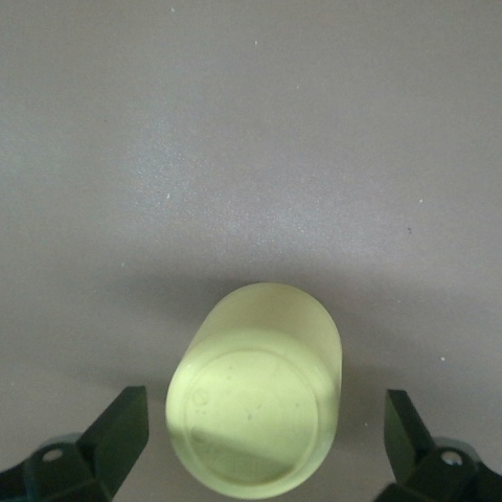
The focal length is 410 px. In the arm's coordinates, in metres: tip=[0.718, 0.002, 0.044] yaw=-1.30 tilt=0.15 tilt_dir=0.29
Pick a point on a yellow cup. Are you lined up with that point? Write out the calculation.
Yellow cup: at (256, 391)
Going straight down, the gripper lands at: (269, 399)
Offset right in the image: about -0.002 m
Offset up in the image: about 0.016 m
Image right, in the arm's axes = (cos(yaw), sin(yaw)) = (cos(-1.30), sin(-1.30)) = (0.267, -0.964)
Image up, in the arm's axes = (-sin(yaw), cos(yaw)) = (0.964, 0.267)
Move = offset right * image right + offset up * image up = -0.002 * (0.267, -0.964) + 0.016 * (0.964, 0.267) = (0.015, 0.006) m
Target = tip + move = (0.718, 0.002) + (0.015, 0.006) = (0.733, 0.008) m
Length of the move = sqrt(0.015^2 + 0.006^2) = 0.016 m
Lined up (within 0.02 m)? 0.016 < 0.02, so yes
